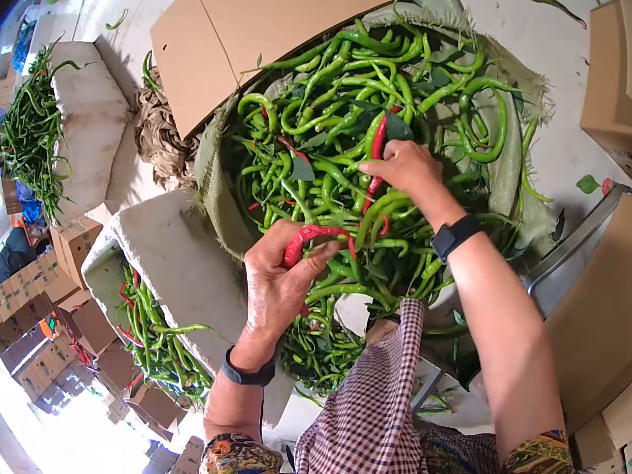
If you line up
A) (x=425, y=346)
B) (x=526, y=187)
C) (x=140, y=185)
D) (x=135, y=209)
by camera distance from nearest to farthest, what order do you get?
(x=526, y=187)
(x=135, y=209)
(x=425, y=346)
(x=140, y=185)

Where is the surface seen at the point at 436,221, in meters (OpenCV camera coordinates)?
(0.128, -0.017, 0.255)

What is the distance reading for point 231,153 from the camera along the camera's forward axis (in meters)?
0.49

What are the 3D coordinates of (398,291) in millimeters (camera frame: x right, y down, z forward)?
(150, 99, 447)

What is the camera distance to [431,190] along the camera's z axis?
0.25 meters

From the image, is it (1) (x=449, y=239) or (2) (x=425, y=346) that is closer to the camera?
(1) (x=449, y=239)

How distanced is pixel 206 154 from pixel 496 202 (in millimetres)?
513

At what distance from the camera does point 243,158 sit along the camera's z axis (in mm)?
483

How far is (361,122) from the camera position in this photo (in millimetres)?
372

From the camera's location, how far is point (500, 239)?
0.41 m

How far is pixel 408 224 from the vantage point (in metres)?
0.38

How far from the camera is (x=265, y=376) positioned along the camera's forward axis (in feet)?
0.96

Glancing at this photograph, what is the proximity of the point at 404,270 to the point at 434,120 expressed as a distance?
26.9cm

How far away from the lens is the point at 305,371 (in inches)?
25.22

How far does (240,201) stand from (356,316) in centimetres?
36.6

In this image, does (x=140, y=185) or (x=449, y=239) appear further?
(x=140, y=185)

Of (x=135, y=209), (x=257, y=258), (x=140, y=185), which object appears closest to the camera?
(x=257, y=258)

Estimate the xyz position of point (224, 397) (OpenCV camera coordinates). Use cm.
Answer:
(-11.9, 20.1, 26.4)

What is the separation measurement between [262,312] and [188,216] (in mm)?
369

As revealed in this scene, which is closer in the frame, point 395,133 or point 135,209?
point 395,133

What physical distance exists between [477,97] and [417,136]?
137 millimetres

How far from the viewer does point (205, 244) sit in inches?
20.44

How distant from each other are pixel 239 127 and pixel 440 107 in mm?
367
